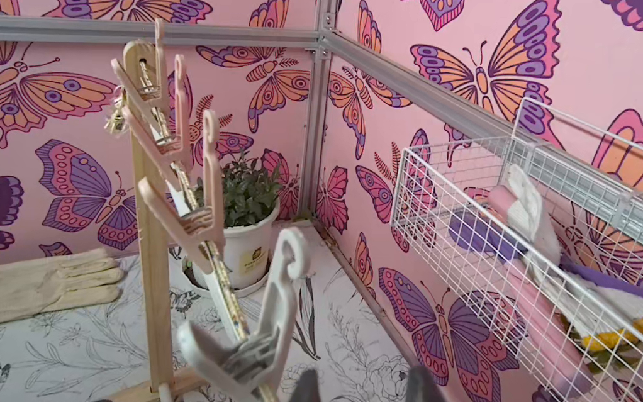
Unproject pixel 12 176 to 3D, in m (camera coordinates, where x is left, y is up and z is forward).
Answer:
(0.514, 0.045, 0.771)

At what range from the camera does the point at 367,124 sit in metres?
0.79

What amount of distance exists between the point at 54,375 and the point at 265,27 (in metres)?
0.61

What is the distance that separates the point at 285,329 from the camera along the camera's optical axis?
157 mm

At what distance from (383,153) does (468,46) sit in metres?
0.26

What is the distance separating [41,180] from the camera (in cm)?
79.1

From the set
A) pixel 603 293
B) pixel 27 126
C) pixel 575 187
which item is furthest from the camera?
pixel 27 126

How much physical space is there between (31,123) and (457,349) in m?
0.76

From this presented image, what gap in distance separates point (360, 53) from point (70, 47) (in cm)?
47.0

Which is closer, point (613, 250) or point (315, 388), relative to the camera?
point (315, 388)

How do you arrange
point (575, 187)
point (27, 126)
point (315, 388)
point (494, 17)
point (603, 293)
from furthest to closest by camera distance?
point (27, 126) > point (494, 17) > point (575, 187) > point (603, 293) > point (315, 388)

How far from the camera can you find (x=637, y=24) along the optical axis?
0.35 meters

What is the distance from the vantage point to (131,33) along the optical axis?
2.346 feet

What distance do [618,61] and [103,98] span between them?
2.527ft

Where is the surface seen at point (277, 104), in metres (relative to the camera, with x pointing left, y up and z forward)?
(0.090, 0.197, 0.906)

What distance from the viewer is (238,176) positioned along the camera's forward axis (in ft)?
2.48

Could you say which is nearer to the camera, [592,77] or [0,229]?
[592,77]

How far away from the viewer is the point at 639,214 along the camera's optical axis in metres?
0.34

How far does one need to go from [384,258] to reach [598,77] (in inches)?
19.24

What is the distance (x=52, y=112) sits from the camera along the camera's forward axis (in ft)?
2.44

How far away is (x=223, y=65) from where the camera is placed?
2.685 ft

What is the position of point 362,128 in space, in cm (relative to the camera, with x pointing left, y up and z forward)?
(-8.2, 13.5, 80.5)

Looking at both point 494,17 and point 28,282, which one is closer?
point 494,17
